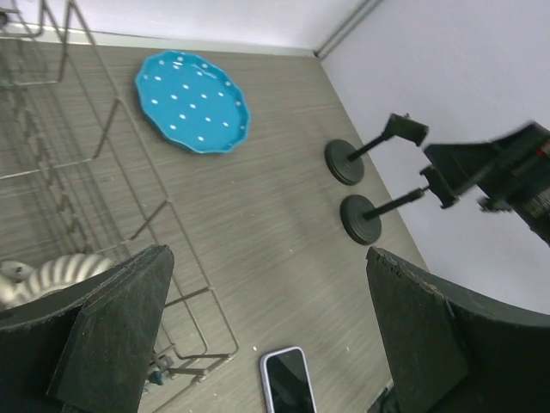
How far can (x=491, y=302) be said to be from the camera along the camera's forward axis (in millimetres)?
81

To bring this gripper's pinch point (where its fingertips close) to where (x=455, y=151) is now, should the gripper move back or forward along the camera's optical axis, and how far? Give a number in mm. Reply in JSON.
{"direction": "forward", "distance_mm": 229}

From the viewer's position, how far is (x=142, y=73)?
510 millimetres

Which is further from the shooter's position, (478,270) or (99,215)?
(478,270)

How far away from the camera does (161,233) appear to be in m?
0.460

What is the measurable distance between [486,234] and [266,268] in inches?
20.74

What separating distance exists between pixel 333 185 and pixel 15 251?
548 mm

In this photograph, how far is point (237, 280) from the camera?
1.646ft

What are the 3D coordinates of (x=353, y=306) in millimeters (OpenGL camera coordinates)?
(143, -181, -620)

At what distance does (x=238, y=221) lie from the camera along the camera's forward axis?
541 mm

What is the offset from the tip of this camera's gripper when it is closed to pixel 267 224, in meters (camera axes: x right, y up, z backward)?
(-0.010, -0.009, -0.424)

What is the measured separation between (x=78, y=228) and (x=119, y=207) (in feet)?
0.183

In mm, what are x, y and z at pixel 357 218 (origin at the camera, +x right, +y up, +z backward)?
(167, -22, -694)

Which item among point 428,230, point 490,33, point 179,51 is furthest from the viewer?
point 428,230

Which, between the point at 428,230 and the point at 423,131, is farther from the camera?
the point at 428,230

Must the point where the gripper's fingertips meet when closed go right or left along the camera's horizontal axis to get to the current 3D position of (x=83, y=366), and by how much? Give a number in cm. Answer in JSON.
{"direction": "left", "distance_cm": 4.1}

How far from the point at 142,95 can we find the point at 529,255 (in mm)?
804

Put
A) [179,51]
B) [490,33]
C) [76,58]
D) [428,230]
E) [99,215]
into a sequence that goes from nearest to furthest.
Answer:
1. [99,215]
2. [76,58]
3. [179,51]
4. [490,33]
5. [428,230]

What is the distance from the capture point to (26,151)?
1.311 ft

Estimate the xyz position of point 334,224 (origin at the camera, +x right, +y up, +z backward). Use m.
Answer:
(0.117, -0.032, -0.674)

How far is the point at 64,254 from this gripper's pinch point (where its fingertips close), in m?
0.335

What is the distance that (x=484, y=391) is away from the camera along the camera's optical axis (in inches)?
2.73

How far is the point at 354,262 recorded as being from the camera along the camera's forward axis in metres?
0.666

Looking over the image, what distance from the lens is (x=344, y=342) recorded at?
1.883ft

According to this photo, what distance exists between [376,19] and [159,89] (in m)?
0.557

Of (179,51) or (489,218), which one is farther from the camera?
(489,218)

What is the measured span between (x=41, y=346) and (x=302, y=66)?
84.5cm
